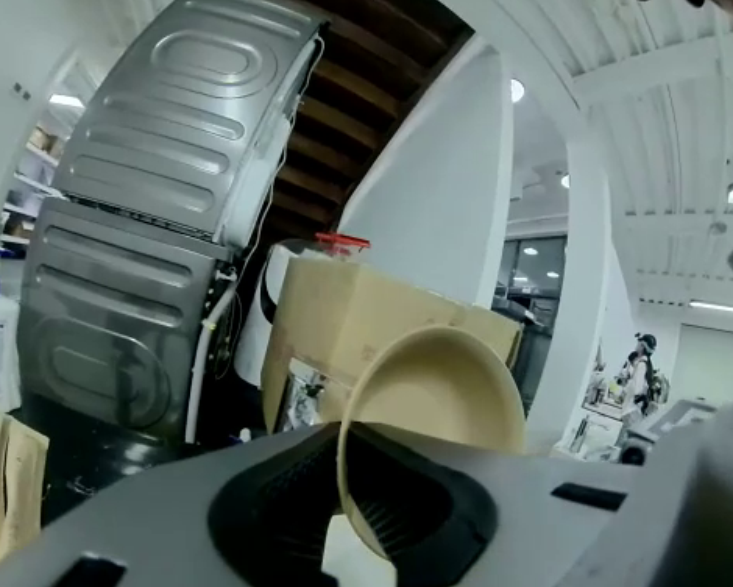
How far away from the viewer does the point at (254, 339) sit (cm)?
111.1

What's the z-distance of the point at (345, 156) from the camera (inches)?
63.3

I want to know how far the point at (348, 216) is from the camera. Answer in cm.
210.2

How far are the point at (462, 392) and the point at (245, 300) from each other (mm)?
1451

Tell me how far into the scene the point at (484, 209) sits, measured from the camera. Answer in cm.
84.0

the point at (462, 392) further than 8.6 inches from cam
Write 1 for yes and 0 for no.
0

